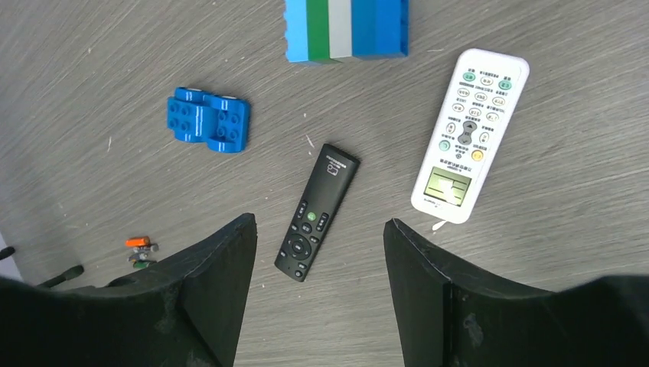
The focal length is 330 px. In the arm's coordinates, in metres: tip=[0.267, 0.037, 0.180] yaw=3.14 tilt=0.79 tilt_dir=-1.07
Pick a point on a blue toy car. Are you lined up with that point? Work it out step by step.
Blue toy car: at (209, 120)
Where the gripper would land if lowered straight down: (404, 168)
Gap right in the image ≈ -0.193 m
Gap up in the image ≈ 0.042 m
Image right, in the arm's axes = (cos(yaw), sin(yaw)) = (cos(3.14), sin(3.14)) = (-1.000, 0.002)
Image up, in the arm's axes = (-sin(yaw), cos(yaw)) = (-0.002, -1.000)
Move = gap right * image right + gap up * image up = -0.193 * (-1.000, 0.002) + 0.042 * (-0.002, -1.000) = (0.193, -0.042) m
New position = tip + move = (0.267, 0.037) + (0.193, -0.042) = (0.460, -0.005) m
Distance to move = sqrt(0.193^2 + (-0.042)^2) = 0.198 m
Lined up (within 0.02 m)? 0.198 >= 0.02, so no
